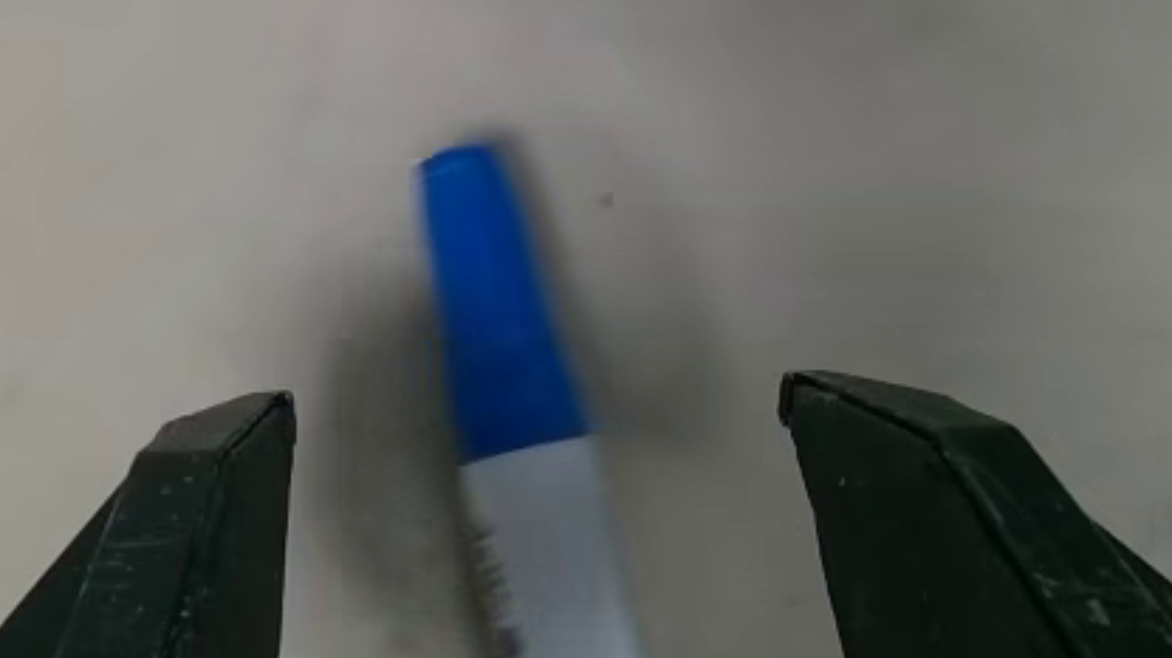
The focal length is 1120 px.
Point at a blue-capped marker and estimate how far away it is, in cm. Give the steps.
Pixel: (521, 433)
Edges: (480, 579), (615, 548)
Size in the image = sqrt((615 - 480)**2 + (579 - 548)**2) = 139 px
True size ~ 1.3 cm
Distance from the camera = focal length * true size / size in the image = 1120 * 1.3 / 139 = 10.5 cm
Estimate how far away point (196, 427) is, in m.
0.10
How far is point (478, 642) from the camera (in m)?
0.12
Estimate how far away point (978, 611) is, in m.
0.07
